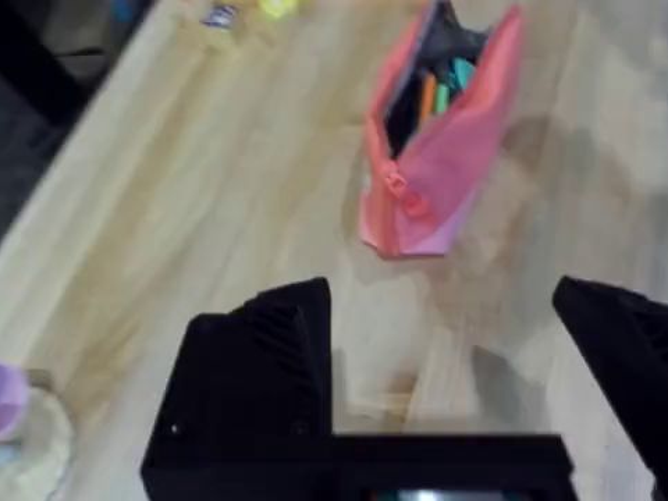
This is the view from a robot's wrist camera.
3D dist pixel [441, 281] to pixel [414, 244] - 4.5 cm.
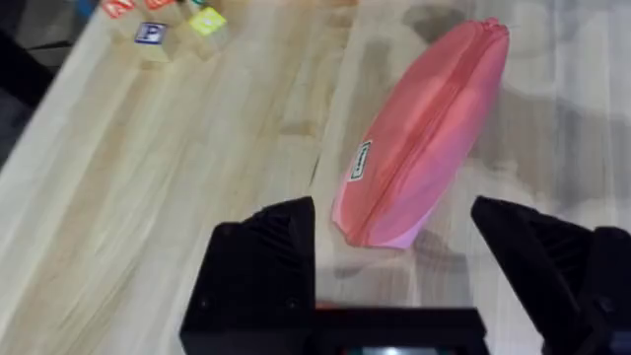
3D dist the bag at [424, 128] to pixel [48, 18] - 175.1 cm.
